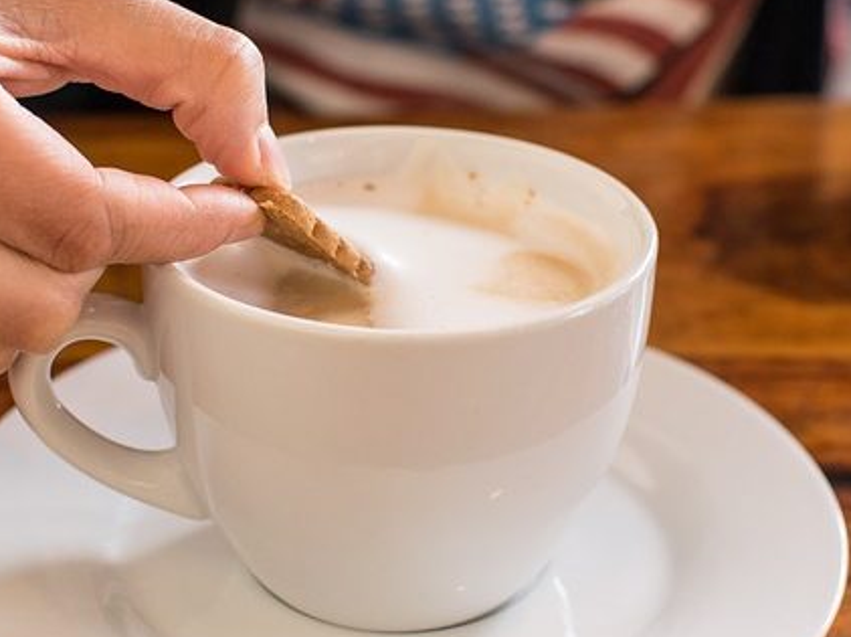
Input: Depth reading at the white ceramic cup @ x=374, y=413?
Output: About 37.7 cm
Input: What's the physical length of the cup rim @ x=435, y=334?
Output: About 9.4 cm
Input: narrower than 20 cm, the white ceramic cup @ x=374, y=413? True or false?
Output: True
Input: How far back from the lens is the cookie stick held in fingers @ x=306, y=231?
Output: About 40.2 cm
